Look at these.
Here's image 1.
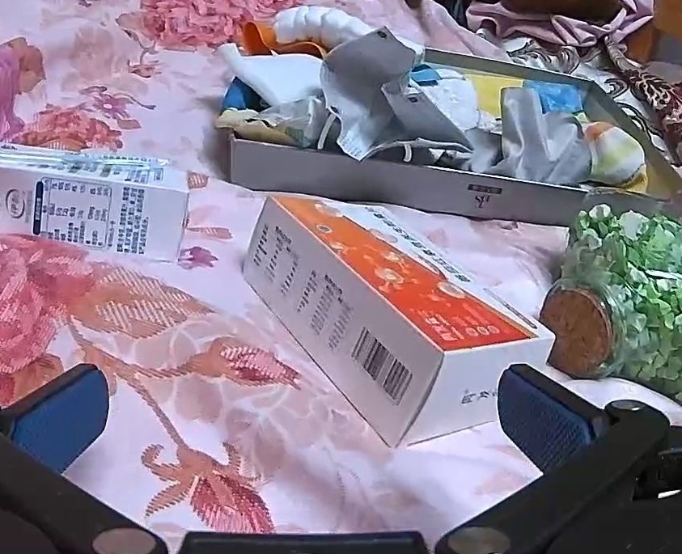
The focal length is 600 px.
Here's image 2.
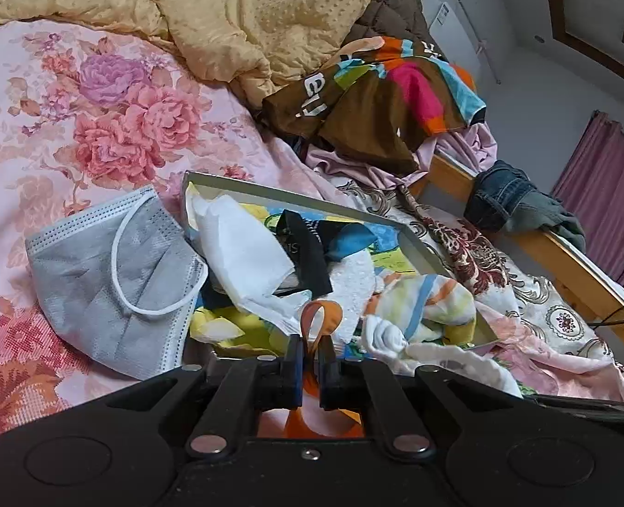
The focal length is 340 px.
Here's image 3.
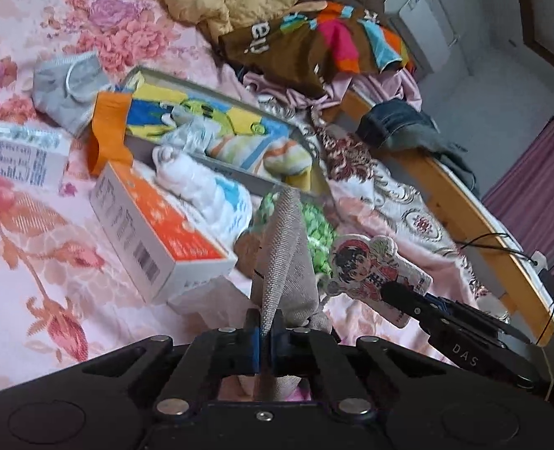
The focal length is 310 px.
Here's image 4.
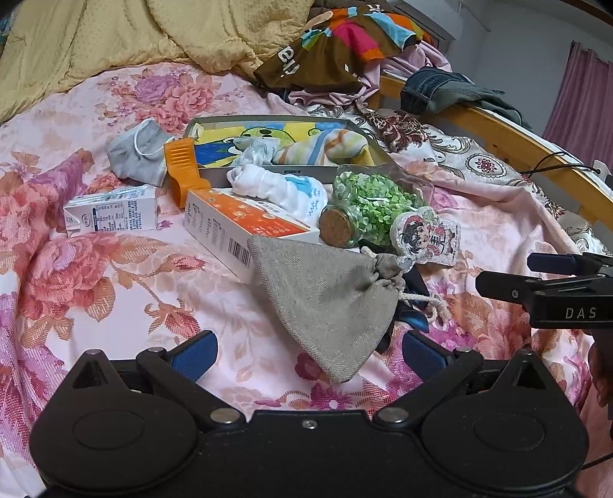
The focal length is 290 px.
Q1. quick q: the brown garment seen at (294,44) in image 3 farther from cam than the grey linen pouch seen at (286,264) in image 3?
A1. Yes.

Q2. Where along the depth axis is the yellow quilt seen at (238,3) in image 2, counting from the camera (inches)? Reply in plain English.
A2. Somewhere near 26.7 inches.

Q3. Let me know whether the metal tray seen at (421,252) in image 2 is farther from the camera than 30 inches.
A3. No.

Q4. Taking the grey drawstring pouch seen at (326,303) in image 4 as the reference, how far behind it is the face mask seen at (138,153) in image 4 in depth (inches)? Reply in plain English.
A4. 4.6 inches farther.

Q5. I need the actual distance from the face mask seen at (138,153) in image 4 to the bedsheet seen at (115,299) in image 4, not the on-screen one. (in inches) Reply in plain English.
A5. Roughly 9.5 inches in a straight line.

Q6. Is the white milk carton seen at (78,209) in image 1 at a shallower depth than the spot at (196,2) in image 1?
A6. Yes.

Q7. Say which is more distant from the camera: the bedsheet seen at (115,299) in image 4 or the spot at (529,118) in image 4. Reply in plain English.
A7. It would be the spot at (529,118) in image 4.

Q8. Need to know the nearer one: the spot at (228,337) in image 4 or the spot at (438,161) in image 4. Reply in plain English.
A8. Closer: the spot at (228,337) in image 4

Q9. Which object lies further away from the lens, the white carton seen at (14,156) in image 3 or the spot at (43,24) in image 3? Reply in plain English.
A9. The spot at (43,24) in image 3 is the farther one.

